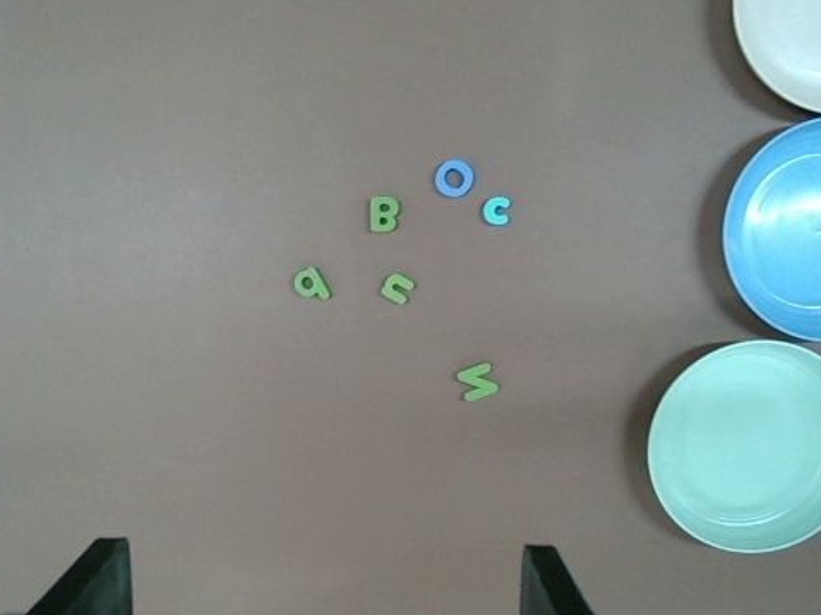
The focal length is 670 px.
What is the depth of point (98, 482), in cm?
63.6
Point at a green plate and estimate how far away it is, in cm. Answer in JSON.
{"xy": [758, 434], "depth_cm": 61.7}
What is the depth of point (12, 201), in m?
0.612
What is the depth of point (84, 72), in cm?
60.0
